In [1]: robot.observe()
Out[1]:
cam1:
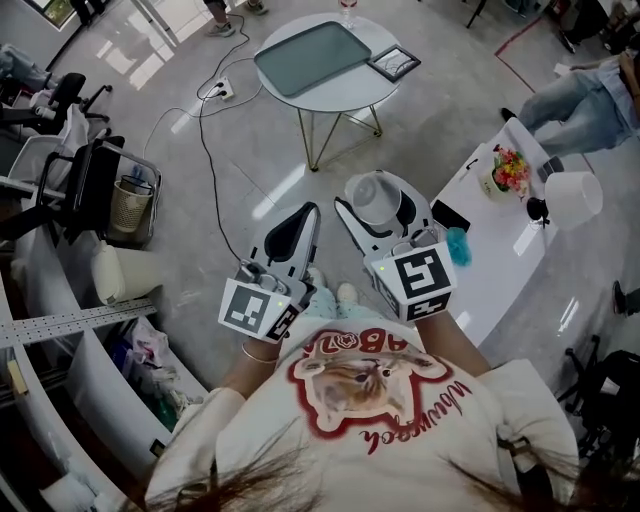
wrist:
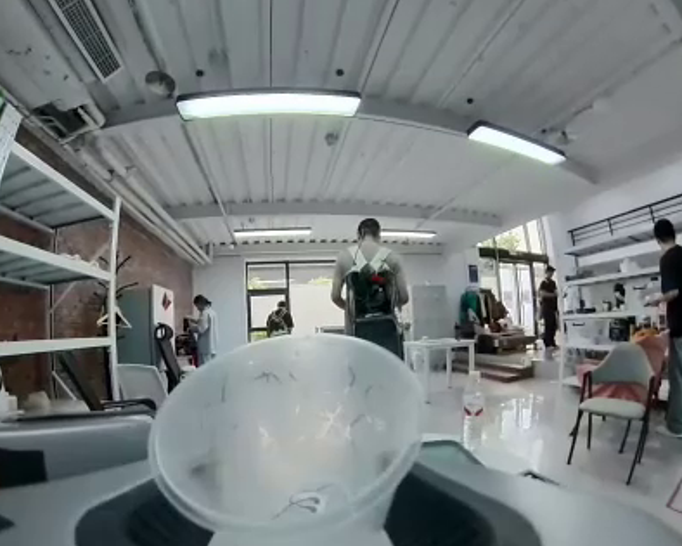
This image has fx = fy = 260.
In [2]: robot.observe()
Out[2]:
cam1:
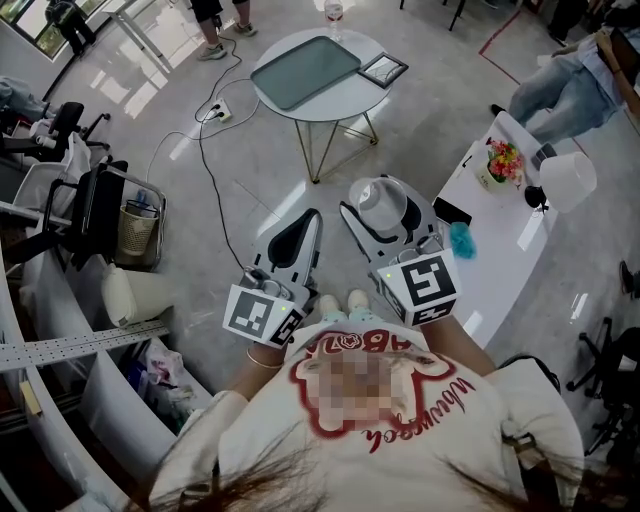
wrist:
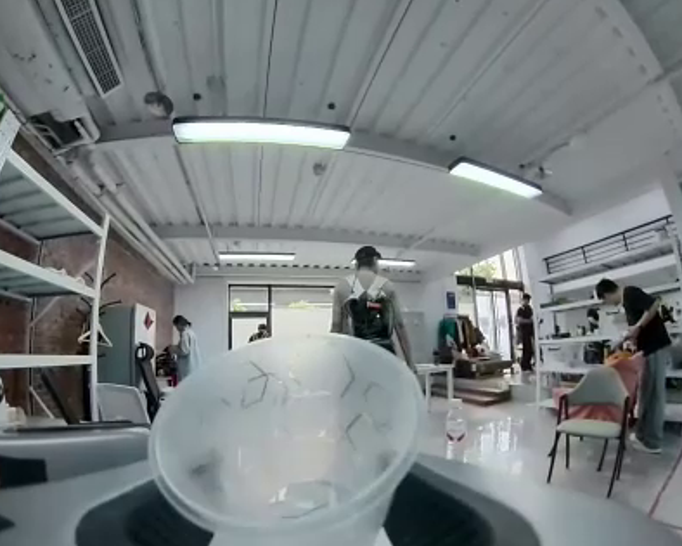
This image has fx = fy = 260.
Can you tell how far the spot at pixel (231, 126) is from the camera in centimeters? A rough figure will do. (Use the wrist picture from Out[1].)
225 cm
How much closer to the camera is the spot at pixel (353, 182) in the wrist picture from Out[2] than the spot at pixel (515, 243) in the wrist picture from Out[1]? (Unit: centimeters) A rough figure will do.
287 cm
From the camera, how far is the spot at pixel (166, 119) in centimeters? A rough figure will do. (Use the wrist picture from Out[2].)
178 cm
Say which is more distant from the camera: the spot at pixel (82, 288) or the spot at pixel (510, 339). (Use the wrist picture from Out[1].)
the spot at pixel (510, 339)
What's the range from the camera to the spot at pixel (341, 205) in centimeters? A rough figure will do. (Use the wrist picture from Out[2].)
354 cm
